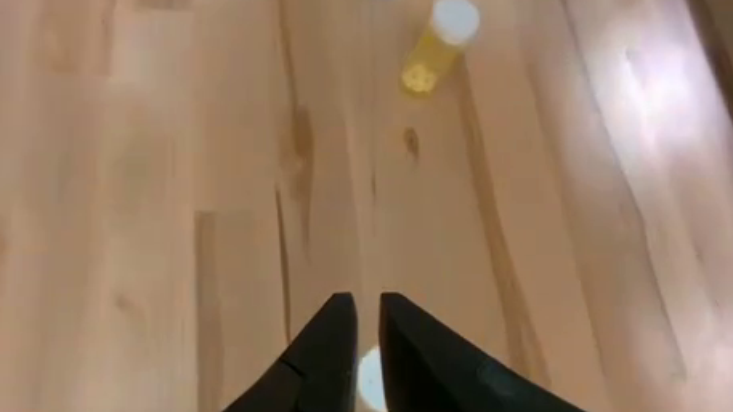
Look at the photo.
Question: What's the depth to point x=666, y=311? [millimeters] Roughly is fine.
Answer: 322

Question: What's the depth to point x=709, y=255? [millimeters] Roughly is fine.
Answer: 348

Question: What's the depth to point x=615, y=137? [millimeters] Roughly is fine.
Answer: 367

Question: What's the depth to point x=292, y=371? [millimeters] Roughly is fine.
Answer: 70

Question: What's the depth to point x=18, y=323? [millimeters] Roughly is fine.
Answer: 223

Question: What's the depth to point x=145, y=220? [millimeters] Roughly is fine.
Answer: 257

